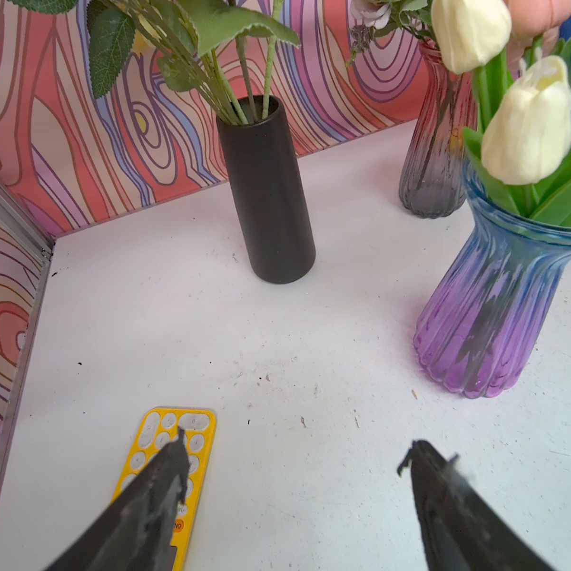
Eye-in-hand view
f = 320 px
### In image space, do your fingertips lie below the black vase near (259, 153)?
Yes.

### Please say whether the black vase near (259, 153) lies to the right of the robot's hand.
No.

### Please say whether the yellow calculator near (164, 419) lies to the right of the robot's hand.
No.

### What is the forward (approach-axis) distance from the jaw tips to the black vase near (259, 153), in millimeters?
The black vase near (259, 153): 280 millimeters.

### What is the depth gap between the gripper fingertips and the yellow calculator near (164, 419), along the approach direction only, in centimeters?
Estimated 18.9 centimeters.

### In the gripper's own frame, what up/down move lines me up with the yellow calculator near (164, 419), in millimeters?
The gripper should go 202 millimeters down.

